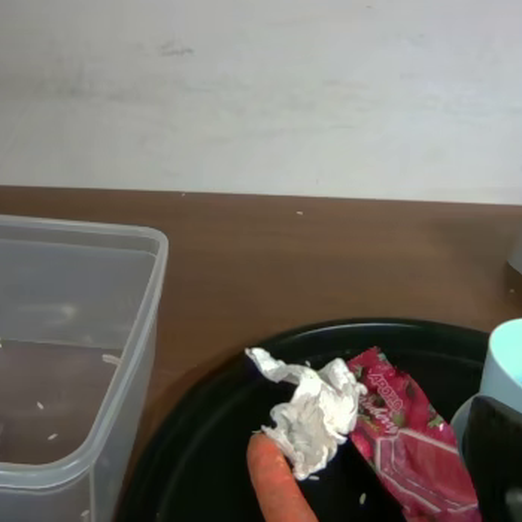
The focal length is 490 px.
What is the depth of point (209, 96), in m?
0.570
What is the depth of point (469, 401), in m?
0.325
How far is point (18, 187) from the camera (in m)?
0.616
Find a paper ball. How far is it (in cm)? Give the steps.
Position in the image: (310, 418)
Edges: (271, 418), (345, 365)
Span in the image = √((345 − 271)² + (418 − 365)²) = 91 px
Real span ≈ 5.8 cm
Depth = focal length × real span / span in the image = 490 × 5.8 / 91 = 31.2 cm
